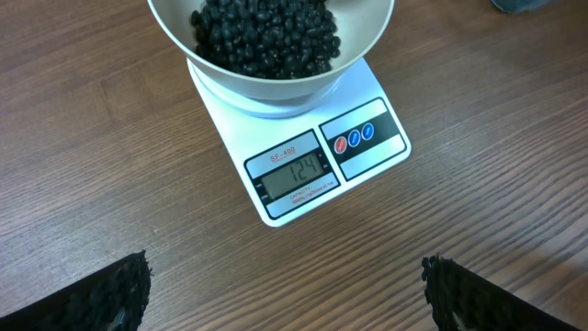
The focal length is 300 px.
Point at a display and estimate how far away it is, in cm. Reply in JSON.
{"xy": [303, 170], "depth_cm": 25.5}
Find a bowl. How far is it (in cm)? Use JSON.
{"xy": [362, 15], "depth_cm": 23.6}
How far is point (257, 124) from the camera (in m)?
0.254
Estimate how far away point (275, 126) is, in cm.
25.6
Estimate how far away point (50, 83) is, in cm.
26.6
